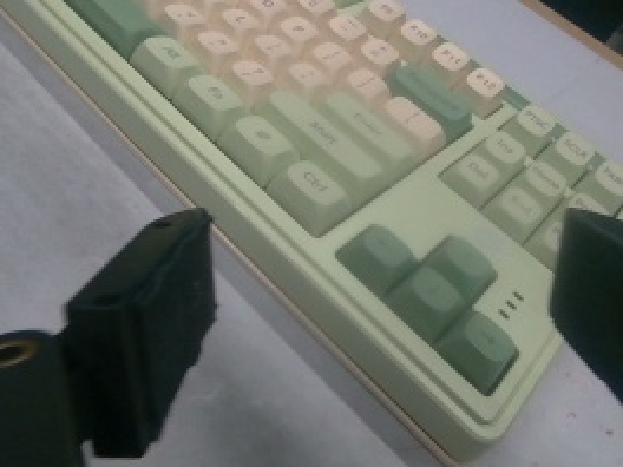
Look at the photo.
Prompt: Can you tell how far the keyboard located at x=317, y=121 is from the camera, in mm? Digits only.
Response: 175

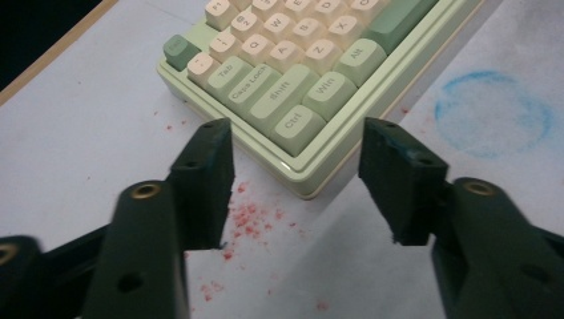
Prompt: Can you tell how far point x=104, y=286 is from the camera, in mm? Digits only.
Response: 50

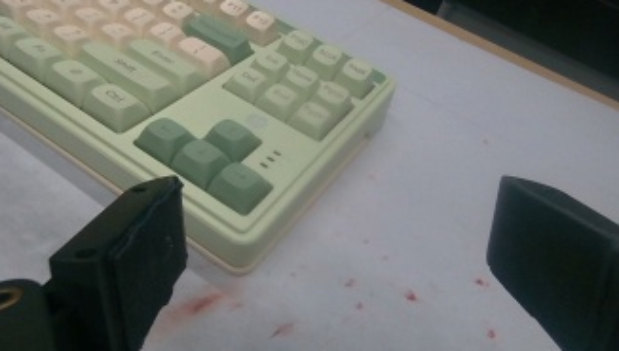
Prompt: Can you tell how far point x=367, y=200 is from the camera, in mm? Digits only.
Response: 214

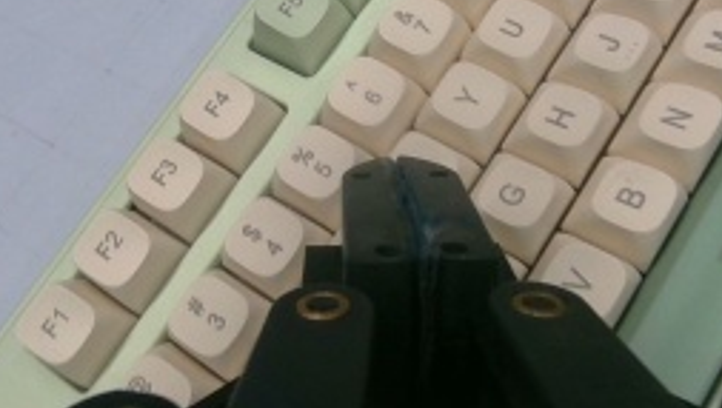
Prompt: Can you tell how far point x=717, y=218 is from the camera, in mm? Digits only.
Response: 145

